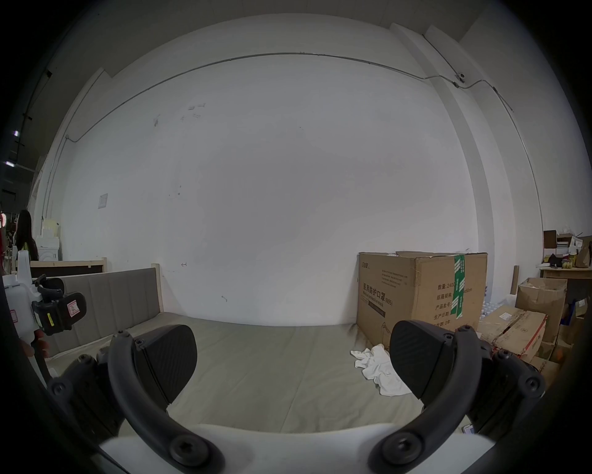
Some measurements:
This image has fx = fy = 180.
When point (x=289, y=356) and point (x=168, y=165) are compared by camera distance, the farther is point (x=168, y=165).
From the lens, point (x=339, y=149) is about 118.0 cm away.
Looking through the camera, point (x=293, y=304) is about 111.5 cm away.
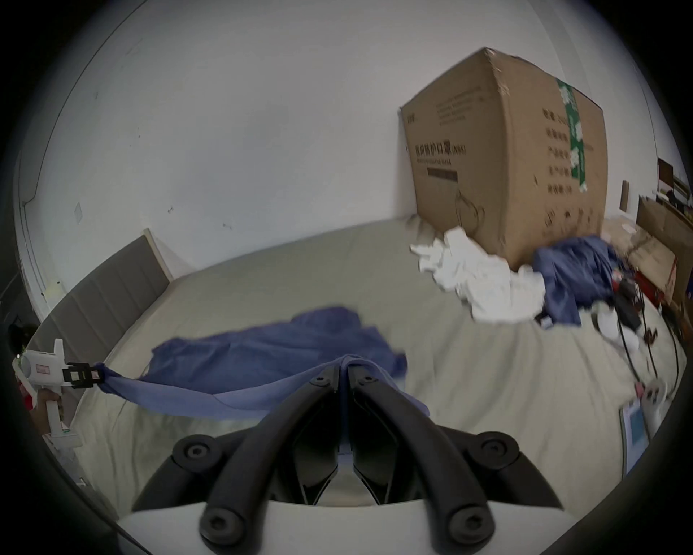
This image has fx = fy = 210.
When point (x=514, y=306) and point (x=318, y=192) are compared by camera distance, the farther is point (x=318, y=192).
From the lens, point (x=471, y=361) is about 25.5 cm away.
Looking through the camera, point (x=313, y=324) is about 39.8 cm away.
